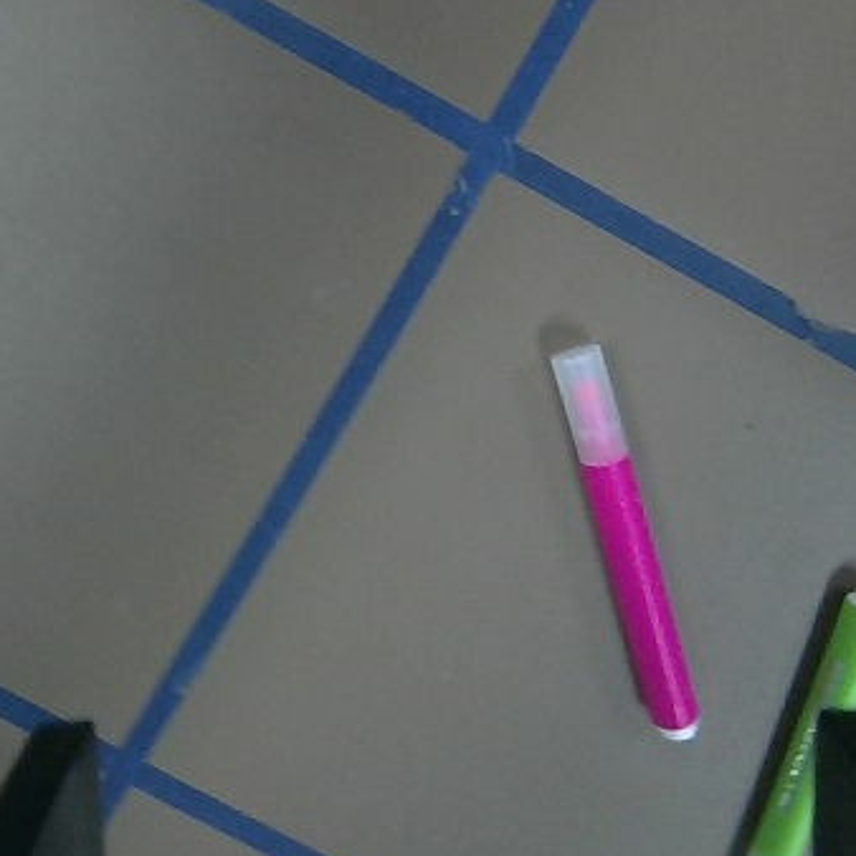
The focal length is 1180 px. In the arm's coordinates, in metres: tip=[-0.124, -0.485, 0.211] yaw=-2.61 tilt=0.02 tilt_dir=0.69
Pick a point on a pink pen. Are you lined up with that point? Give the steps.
Pink pen: at (642, 596)
Where the gripper would land: (416, 422)
Gap right in the picture ≈ 0.071 m
Gap up in the picture ≈ -0.056 m
Picture right, in the arm's axes = (cos(yaw), sin(yaw)) = (cos(-2.61), sin(-2.61)) = (-0.862, -0.507)
Picture up, in the arm's axes = (-sin(yaw), cos(yaw)) = (0.507, -0.862)
Move = gap right × picture right + gap up × picture up = 0.071 × (-0.862, -0.507) + (-0.056) × (0.507, -0.862) = (-0.090, 0.012) m
Goal = tip + move = (-0.124, -0.485) + (-0.090, 0.012) = (-0.214, -0.473) m
Length of the move = √((-0.090)² + 0.012²) = 0.091 m
Lined up (within 0.02 m)? 0.091 ≥ 0.02, so no
